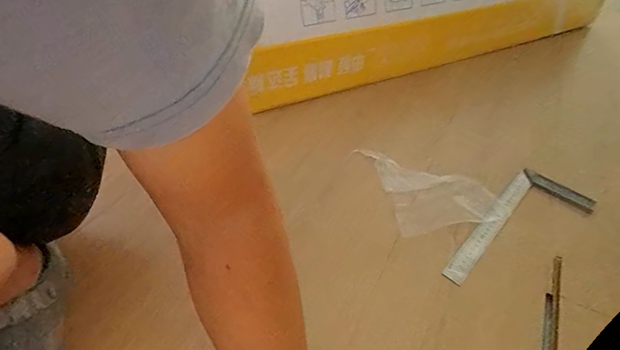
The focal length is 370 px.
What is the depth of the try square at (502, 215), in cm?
55.5
